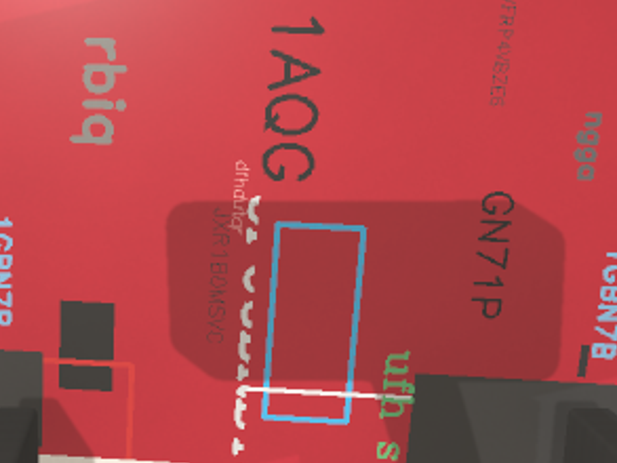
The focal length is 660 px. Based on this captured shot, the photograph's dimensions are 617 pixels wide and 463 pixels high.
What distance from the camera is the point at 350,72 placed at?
0.12 metres

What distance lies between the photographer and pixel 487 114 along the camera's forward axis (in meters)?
0.12

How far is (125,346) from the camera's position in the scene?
0.12m

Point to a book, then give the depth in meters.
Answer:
(245,259), 0.123 meters

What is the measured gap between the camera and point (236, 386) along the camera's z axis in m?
0.13
